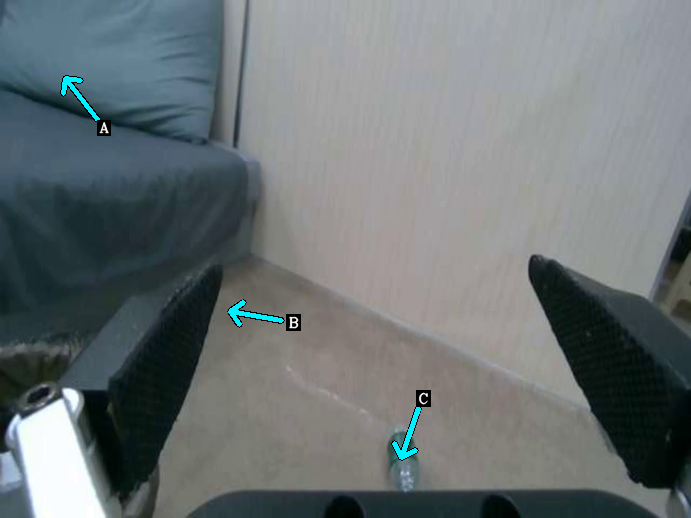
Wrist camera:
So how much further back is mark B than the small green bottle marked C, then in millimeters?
369
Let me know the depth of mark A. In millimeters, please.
1020
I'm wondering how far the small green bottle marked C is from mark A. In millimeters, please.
1200
